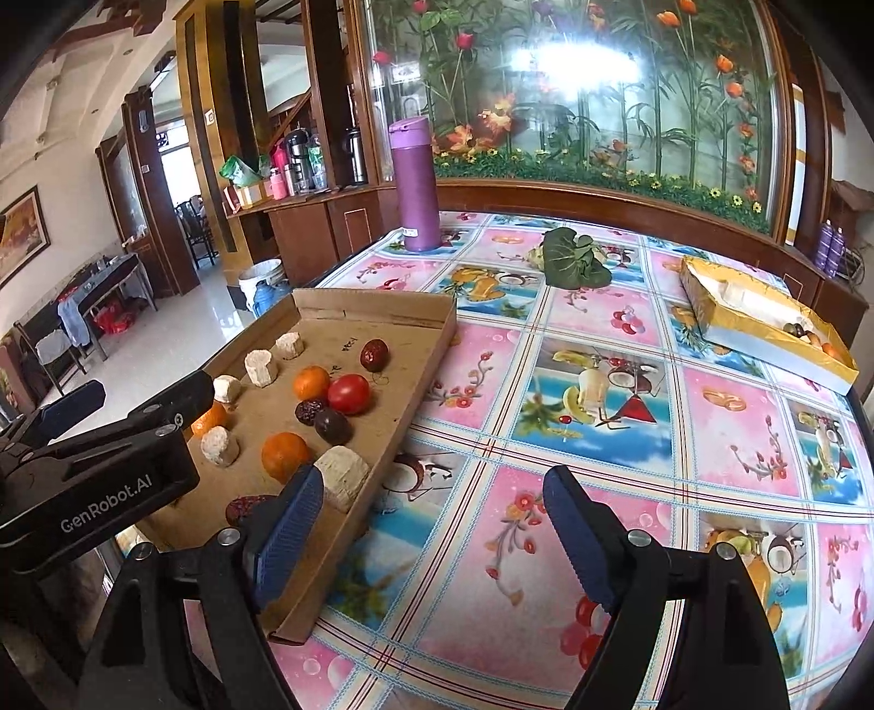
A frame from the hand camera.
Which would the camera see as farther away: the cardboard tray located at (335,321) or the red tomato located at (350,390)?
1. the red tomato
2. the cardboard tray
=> 2. the cardboard tray
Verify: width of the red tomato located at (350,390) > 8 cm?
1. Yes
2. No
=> 2. No
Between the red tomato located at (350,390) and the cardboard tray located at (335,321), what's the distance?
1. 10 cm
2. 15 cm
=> 2. 15 cm
